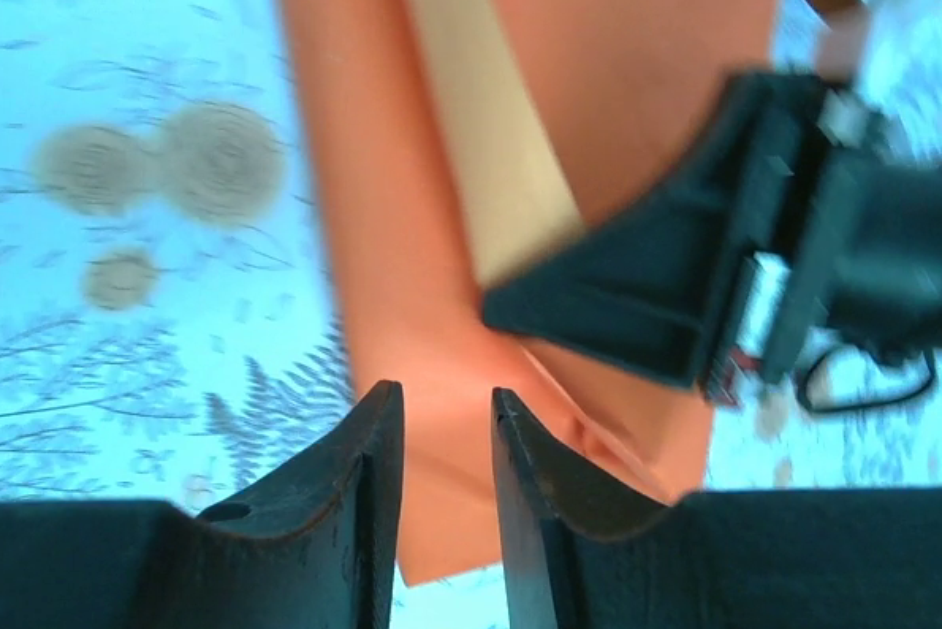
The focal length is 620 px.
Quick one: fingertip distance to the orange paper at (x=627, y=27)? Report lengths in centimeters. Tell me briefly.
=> roughly 22.3 cm
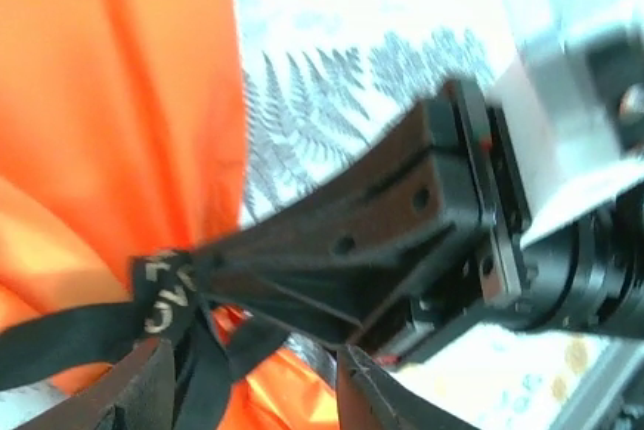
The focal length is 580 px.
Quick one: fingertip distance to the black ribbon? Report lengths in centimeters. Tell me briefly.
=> roughly 6.7 cm
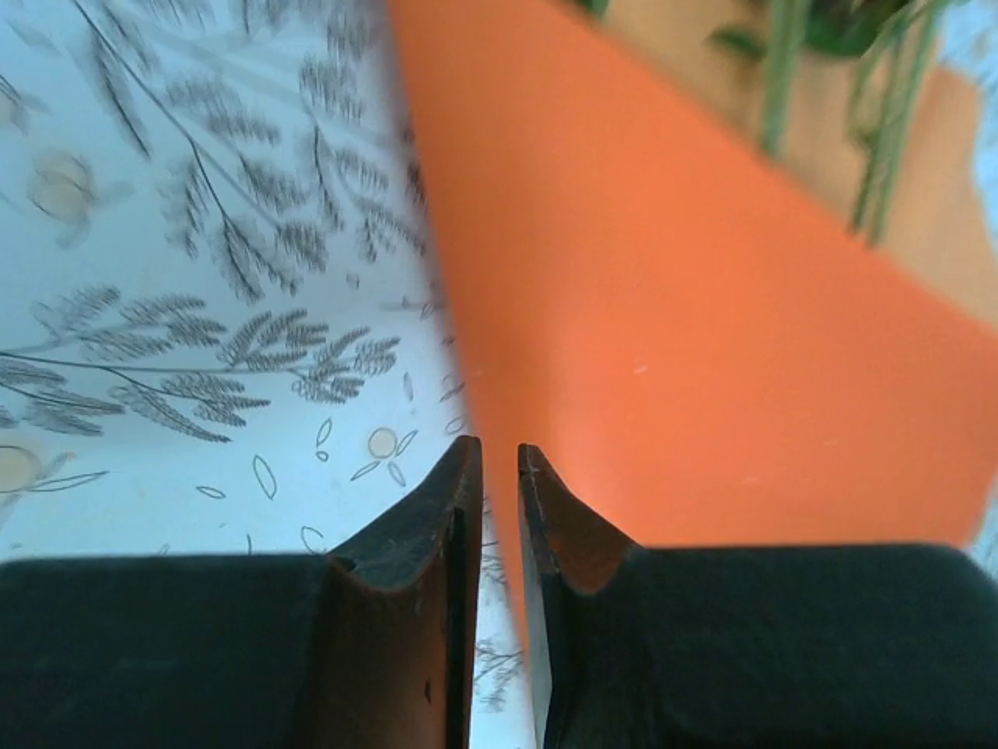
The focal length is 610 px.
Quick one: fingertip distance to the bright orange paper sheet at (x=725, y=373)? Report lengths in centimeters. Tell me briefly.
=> roughly 15.8 cm
